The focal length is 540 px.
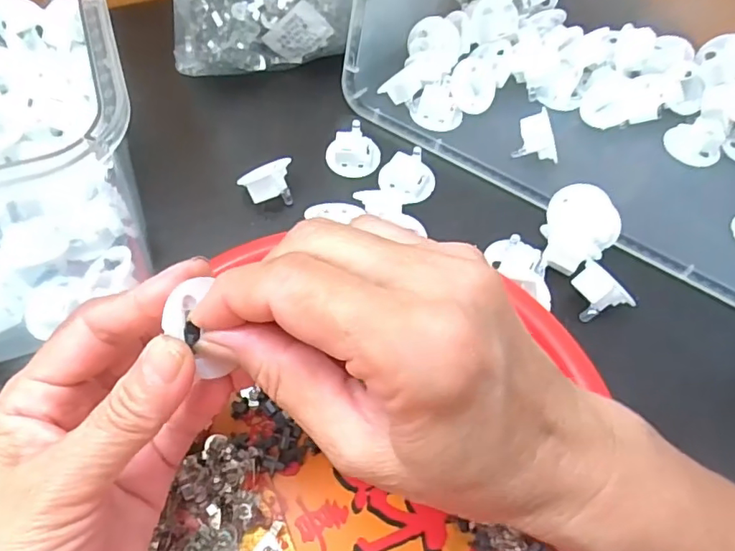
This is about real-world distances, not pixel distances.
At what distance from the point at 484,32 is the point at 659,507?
30.5 cm

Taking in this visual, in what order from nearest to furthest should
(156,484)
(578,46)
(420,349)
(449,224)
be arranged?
(420,349)
(156,484)
(449,224)
(578,46)

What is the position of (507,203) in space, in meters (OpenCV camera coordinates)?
(0.083, -0.043, 0.328)

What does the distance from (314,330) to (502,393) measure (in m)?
0.05

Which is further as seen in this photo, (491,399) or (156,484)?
(156,484)

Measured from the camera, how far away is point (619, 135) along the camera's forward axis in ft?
1.17

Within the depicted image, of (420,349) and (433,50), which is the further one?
(433,50)

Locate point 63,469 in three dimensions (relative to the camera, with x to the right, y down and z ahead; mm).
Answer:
(-87, 56, 149)

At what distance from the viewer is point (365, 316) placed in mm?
132

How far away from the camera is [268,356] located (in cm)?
16.3

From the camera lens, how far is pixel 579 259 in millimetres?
293

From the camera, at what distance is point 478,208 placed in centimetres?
32.8

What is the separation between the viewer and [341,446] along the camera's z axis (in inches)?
6.18

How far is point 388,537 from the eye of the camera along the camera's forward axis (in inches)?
9.10

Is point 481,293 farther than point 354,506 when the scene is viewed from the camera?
No

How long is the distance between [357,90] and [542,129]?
0.385 feet

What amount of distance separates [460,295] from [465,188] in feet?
0.68

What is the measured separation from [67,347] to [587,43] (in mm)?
354

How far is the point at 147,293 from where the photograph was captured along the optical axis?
0.568 feet

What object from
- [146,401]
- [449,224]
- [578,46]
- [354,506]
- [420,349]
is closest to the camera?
[420,349]

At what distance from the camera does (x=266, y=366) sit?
0.534ft

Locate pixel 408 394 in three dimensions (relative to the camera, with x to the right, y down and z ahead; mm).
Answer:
(10, 28, 131)

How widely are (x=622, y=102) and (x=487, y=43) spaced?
95mm
